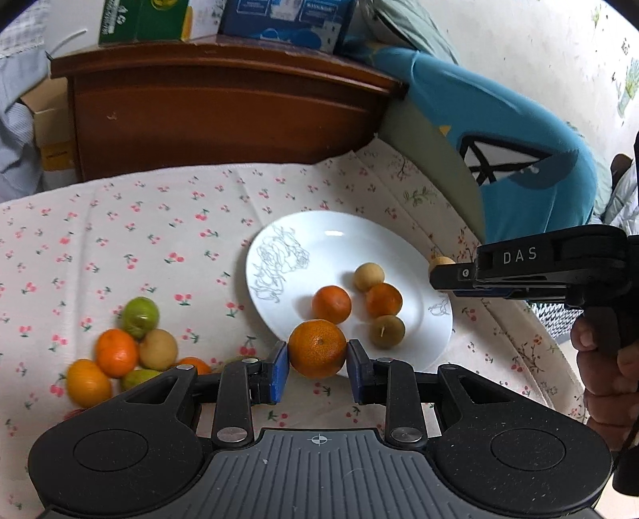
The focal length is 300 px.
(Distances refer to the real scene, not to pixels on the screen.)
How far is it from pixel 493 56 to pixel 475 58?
0.282ft

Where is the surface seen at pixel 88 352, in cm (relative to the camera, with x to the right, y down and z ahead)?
(-17.1, 5.7, 16.6)

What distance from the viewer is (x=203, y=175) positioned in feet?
1.12

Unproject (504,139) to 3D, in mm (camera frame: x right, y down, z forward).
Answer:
(184, -137, 235)

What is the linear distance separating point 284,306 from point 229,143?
0.27 metres

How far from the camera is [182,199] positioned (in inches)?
11.88

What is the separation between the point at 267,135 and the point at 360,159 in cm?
14.0

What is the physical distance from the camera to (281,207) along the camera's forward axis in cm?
34.3

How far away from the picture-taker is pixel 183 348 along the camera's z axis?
0.20 meters

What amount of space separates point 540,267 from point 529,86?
1169mm

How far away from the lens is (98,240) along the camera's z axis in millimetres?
230

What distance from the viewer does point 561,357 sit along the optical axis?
22.3 centimetres

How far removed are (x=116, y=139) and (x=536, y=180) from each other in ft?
1.62

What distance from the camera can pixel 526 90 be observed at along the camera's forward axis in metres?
0.75

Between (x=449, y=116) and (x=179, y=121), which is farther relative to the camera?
(x=179, y=121)

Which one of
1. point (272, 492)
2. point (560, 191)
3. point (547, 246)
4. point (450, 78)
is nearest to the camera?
point (272, 492)

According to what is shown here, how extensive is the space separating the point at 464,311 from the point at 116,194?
1.352 feet

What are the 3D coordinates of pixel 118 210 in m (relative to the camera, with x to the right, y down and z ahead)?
(-0.218, -0.070, 0.262)

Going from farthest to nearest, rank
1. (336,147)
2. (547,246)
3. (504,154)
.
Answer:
1. (336,147)
2. (504,154)
3. (547,246)

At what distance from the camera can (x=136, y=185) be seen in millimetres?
295

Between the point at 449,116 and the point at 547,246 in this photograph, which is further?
the point at 449,116

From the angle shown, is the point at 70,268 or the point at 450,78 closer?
the point at 70,268

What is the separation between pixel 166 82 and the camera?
10.85 inches
